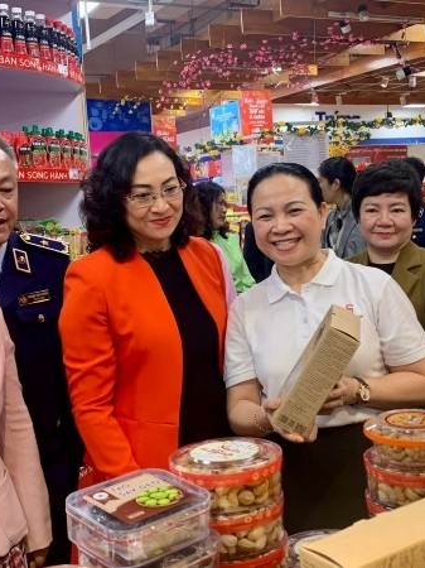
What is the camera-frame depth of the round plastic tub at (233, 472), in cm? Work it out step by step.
Edges: (169, 470), (282, 470)
True size parallel to the image plane ≈ 21.2 cm
Size in the image = 282 - 169 = 113 px
Focal length ≈ 730 px
Depth = focal length · true size / size in the image = 730 · 21.2 / 113 = 137.0 cm
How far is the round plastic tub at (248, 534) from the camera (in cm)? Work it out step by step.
Edges: (212, 528), (284, 528)
True size parallel to the image plane ≈ 13.3 cm
Size in the image = 284 - 212 = 72 px
Depth = focal length · true size / size in the image = 730 · 13.3 / 72 = 134.8 cm
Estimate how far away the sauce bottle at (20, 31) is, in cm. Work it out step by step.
Edges: (16, 7), (21, 54)
True size parallel to the image plane ≈ 22.5 cm
Size in the image = √((21 - 16)² + (54 - 7)²) = 47 px
Depth = focal length · true size / size in the image = 730 · 22.5 / 47 = 349.5 cm
